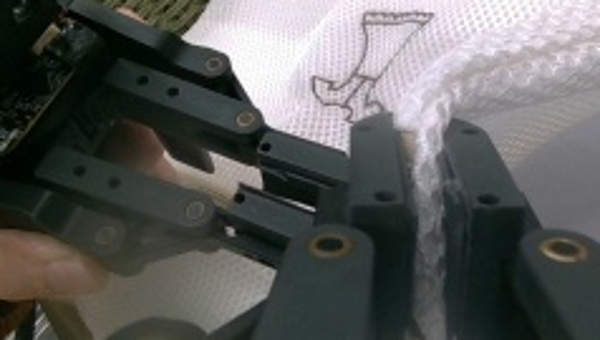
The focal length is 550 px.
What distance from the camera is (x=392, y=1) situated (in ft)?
0.989

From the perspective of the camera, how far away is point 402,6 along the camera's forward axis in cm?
29.5

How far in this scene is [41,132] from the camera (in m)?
0.157

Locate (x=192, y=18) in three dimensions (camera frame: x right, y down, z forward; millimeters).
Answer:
(-79, -114, 414)

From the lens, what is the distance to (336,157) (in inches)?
6.03

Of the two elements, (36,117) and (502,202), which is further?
(36,117)

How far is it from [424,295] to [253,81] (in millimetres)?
264

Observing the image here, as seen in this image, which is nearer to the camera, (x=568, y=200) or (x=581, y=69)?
(x=581, y=69)

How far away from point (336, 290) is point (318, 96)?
229mm

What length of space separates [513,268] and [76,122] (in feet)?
0.442

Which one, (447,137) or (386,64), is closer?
(447,137)

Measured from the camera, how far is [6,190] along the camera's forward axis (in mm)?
148

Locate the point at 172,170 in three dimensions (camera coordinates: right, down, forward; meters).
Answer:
(-0.043, 0.000, 0.197)

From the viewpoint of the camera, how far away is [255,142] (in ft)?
0.527

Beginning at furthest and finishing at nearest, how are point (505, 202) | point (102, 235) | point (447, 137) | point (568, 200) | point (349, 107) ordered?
point (349, 107) → point (568, 200) → point (102, 235) → point (447, 137) → point (505, 202)

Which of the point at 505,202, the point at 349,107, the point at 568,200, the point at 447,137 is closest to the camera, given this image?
the point at 505,202

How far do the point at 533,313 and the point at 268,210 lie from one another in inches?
3.51

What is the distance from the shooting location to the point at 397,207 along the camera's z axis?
0.253 feet

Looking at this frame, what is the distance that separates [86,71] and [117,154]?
0.031 m

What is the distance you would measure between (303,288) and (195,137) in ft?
0.378

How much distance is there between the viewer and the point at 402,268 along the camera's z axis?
80 millimetres

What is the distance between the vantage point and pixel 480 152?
0.298 feet

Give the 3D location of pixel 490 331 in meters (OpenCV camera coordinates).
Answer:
(0.028, 0.023, 0.079)
